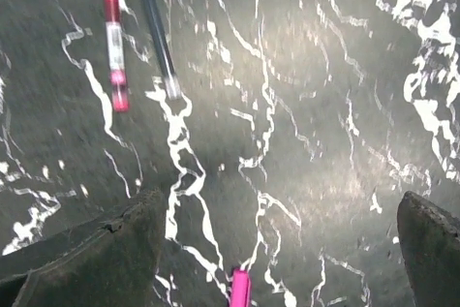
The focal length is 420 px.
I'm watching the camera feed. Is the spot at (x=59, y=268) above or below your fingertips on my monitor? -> below
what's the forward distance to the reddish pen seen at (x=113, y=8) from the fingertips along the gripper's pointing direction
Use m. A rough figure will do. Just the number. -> 0.18
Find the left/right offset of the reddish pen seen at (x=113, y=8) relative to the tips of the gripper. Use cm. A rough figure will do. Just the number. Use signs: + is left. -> 12
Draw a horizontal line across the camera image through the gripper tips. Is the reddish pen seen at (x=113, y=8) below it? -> no
